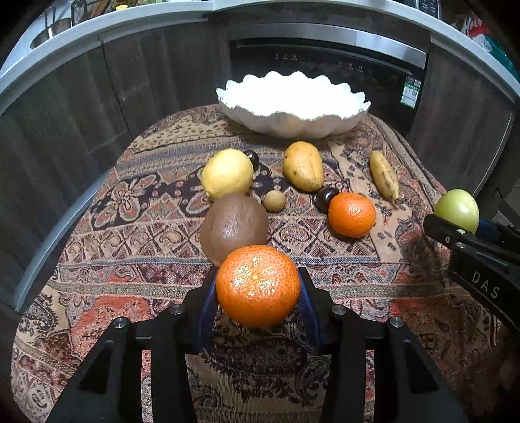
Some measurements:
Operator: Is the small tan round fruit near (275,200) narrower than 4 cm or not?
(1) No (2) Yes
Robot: 2
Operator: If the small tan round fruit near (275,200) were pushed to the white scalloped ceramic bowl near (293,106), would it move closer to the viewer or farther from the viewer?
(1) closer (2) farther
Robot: 2
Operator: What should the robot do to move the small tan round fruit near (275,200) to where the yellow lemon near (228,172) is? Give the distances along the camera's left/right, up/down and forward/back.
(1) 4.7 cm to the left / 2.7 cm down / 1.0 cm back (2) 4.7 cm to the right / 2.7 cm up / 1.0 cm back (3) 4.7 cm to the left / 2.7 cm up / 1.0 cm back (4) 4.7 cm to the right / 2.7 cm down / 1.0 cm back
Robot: 3
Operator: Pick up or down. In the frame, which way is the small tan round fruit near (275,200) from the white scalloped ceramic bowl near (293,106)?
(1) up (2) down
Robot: 2
